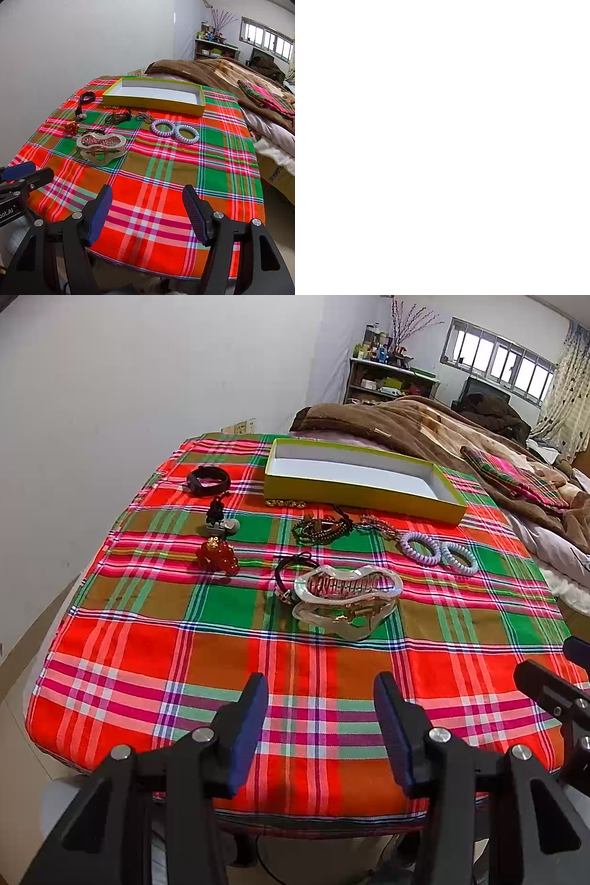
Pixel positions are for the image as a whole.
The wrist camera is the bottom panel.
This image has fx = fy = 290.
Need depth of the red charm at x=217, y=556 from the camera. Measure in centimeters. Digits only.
24.6
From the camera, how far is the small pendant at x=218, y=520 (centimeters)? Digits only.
29.1
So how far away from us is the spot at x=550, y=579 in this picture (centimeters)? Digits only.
50.3
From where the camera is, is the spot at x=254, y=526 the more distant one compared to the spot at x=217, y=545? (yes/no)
yes
